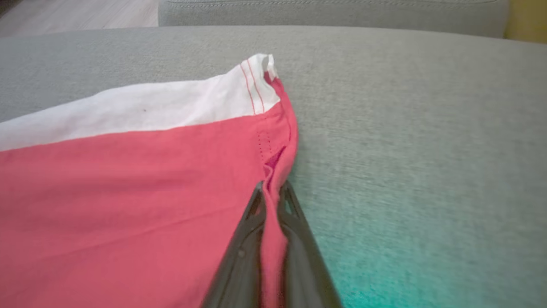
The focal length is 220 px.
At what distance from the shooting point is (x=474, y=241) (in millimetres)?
80

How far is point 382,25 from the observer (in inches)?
12.70

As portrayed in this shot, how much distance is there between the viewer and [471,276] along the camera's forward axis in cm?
7.5

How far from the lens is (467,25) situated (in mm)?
303

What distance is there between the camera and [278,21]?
34.9cm

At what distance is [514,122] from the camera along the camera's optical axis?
0.111 m

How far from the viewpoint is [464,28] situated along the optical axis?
305 millimetres

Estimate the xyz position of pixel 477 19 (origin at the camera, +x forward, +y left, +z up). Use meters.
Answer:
(0.297, -0.275, 0.182)

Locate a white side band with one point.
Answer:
[141, 107]

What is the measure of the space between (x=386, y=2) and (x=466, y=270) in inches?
13.72

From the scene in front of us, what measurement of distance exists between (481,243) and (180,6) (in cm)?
47.1

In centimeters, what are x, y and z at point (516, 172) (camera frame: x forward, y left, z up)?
(9.8, -11.3, -0.8)

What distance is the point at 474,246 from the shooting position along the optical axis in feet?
0.261
